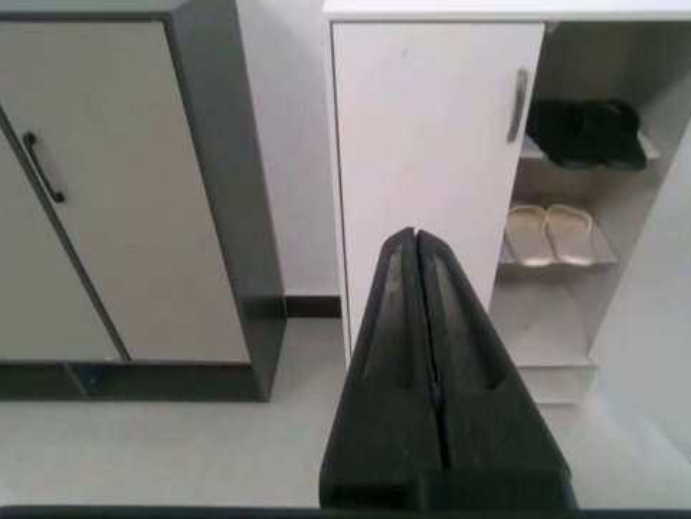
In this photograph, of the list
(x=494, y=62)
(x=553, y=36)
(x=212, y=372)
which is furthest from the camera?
(x=212, y=372)

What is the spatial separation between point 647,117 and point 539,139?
6.28 inches

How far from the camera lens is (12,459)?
2.940 ft

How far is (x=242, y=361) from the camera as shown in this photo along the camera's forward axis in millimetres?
851

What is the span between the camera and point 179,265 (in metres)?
0.723

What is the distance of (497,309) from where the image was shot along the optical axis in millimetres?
920

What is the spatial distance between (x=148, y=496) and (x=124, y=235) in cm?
44.9

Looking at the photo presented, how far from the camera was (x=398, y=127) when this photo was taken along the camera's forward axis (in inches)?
22.26

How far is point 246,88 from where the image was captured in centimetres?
76.7

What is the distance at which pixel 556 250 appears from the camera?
0.752 m

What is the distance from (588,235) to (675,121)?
0.753 ft

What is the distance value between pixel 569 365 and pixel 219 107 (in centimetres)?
70.7

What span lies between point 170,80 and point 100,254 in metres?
0.304

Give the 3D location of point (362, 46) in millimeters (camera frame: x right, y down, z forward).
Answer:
(17, -224, 512)

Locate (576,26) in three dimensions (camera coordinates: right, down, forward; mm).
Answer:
(345, -348, 707)

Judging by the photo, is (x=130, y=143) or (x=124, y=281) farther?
(x=124, y=281)

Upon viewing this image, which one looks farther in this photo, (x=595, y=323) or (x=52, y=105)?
(x=595, y=323)

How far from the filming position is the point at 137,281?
2.462ft

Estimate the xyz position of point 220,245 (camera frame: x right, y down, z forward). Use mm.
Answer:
(-176, -19, 693)

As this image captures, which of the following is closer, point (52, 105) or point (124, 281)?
point (52, 105)

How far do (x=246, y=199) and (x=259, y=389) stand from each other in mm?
360

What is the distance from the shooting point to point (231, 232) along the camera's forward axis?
0.708m

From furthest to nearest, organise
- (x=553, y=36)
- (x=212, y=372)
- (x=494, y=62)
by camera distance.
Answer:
(x=212, y=372) > (x=553, y=36) > (x=494, y=62)
